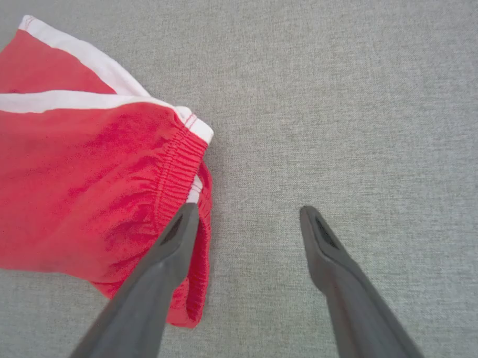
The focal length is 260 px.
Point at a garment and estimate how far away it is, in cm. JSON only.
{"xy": [39, 183], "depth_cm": 17.2}
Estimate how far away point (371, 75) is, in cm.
15.8
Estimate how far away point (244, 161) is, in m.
0.162
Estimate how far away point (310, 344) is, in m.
0.136
